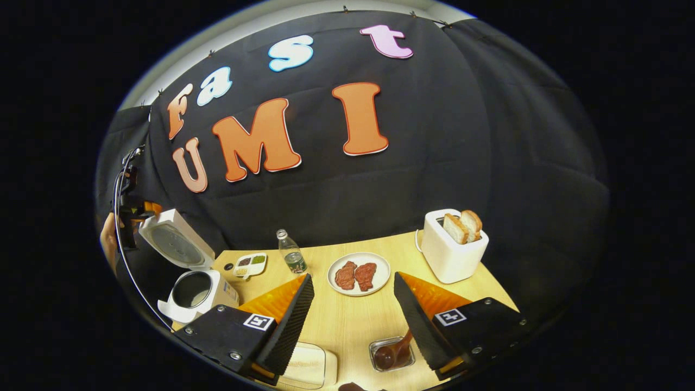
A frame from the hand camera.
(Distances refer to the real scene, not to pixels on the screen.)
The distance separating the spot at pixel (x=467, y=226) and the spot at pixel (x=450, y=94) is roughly 57cm.
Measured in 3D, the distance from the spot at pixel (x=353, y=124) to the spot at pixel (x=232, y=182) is 58cm.
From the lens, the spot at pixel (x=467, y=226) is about 38cm away.
